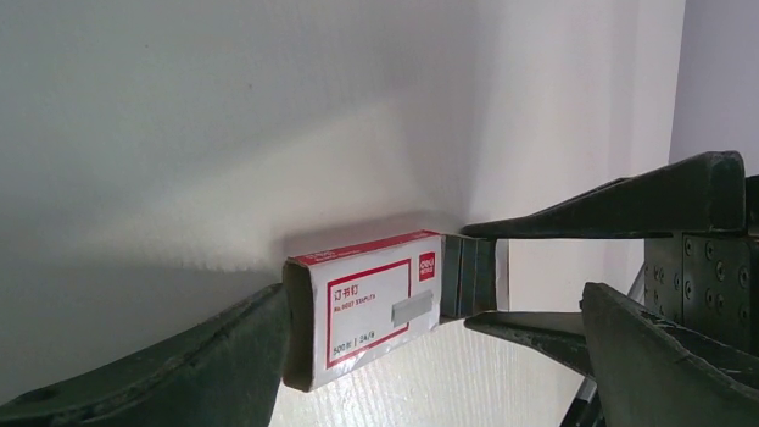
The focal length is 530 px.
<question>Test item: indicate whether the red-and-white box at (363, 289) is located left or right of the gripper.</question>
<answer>left</answer>
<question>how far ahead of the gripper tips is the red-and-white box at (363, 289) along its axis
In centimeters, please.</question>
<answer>1.2 cm</answer>
